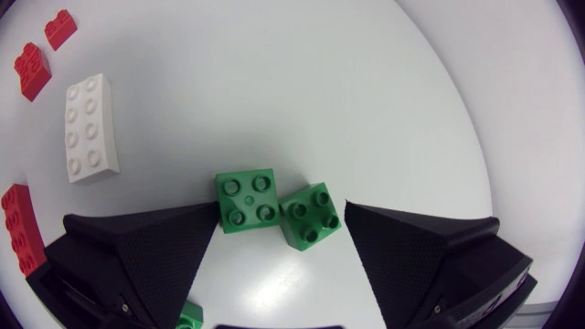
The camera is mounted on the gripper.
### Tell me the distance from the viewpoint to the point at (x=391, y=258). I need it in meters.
0.065 meters

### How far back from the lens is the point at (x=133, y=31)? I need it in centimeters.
11.4 centimeters

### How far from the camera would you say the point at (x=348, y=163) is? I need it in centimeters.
15.8 centimeters

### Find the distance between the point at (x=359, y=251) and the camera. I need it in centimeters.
9.2 centimeters

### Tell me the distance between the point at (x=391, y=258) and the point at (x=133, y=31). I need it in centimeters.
22.1 centimeters

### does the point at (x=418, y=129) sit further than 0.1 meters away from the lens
yes

